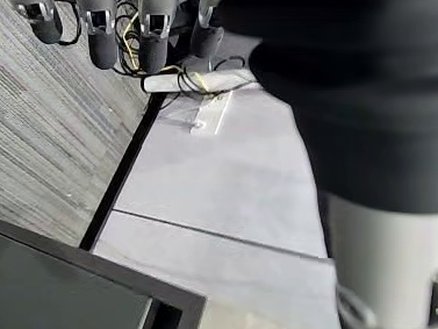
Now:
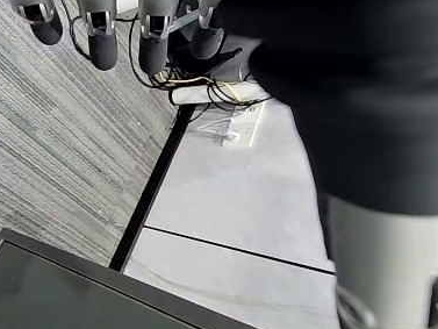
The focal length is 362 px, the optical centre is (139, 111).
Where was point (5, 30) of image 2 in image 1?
out of view
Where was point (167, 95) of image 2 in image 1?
[139, 83]
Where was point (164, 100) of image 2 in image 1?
[136, 88]
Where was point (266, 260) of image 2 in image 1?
[225, 240]
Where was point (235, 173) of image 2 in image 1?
[200, 159]
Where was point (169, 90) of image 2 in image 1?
[141, 77]
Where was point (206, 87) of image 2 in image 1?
[176, 76]
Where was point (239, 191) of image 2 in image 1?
[204, 176]
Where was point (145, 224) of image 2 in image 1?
[114, 208]
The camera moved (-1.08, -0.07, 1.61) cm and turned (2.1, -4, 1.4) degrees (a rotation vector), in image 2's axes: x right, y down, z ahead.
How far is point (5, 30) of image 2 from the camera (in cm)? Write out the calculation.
In image 1: out of view, so can't triangulate
Depth ~ 75.8 cm
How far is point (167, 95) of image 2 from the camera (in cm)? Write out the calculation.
In image 1: (139, 83)
Lens distortion: small
Corrected for the turn = (139, 83) rotated by (-2.1, 4, -1.4) degrees = (164, 96)
Shift in x = 164 - 167 = -3 px, too small to triangulate
Depth ~ 115.9 cm
